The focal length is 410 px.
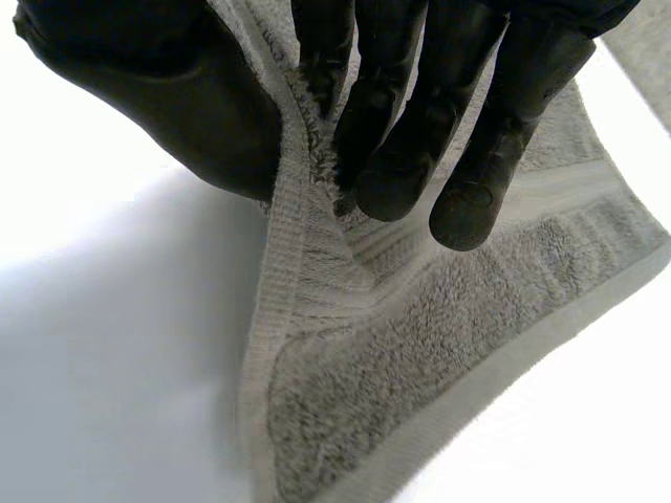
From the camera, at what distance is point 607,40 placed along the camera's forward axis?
22.33 inches

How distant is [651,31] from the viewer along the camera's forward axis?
20.86 inches

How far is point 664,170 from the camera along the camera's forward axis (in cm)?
48.2

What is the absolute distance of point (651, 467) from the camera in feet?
0.858

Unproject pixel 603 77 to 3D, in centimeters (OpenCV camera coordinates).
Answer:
(34.4, -21.7, 51.7)

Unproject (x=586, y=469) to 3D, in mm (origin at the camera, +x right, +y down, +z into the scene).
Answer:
(148, 129, 237)

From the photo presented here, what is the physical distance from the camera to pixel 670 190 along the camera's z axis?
464 mm

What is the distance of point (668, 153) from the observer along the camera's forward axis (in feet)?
1.673

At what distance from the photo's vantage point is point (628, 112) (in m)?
0.509

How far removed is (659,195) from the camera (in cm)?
45.0

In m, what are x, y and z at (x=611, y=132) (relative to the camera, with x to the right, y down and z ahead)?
(0.318, -0.131, 0.464)

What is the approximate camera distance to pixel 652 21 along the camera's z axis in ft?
1.728
